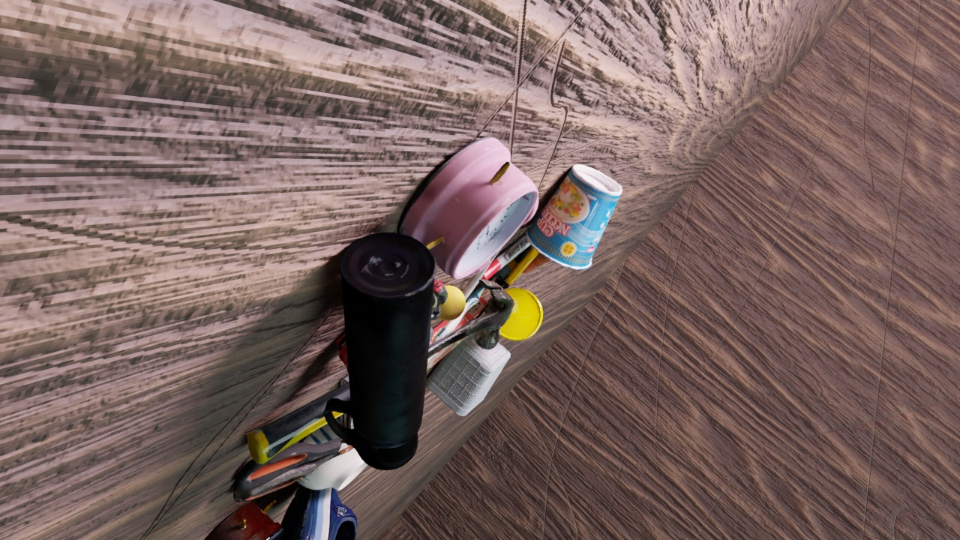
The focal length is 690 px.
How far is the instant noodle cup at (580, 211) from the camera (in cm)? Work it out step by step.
Opposite edges: (598, 170), (552, 261)
Real span across the line of sight ≈ 13.1 cm
Span in pixels = √((598 - 552)² + (261 - 170)²) = 102 px
Distance = focal length · real span / span in pixels = 690 · 13.1 / 102 = 88.6 cm
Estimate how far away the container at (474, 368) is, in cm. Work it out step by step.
Opposite edges: (498, 332), (437, 397)
Real span across the line of sight ≈ 14.8 cm
Span in pixels = √((498 - 437)² + (397 - 332)²) = 89 px
Distance = focal length · real span / span in pixels = 690 · 14.8 / 89 = 114.7 cm
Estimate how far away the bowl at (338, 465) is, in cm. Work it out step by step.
Opposite edges: (298, 482), (366, 464)
Real span across the line of sight ≈ 8.7 cm
Span in pixels = √((366 - 298)² + (482 - 464)²) = 70 px
Distance = focal length · real span / span in pixels = 690 · 8.7 / 70 = 85.8 cm
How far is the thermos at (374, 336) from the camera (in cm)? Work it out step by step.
Opposite edges: (392, 232), (371, 466)
Real span across the line of sight ≈ 19.5 cm
Span in pixels = √((392 - 371)² + (466 - 232)²) = 235 px
Distance = focal length · real span / span in pixels = 690 · 19.5 / 235 = 57.3 cm
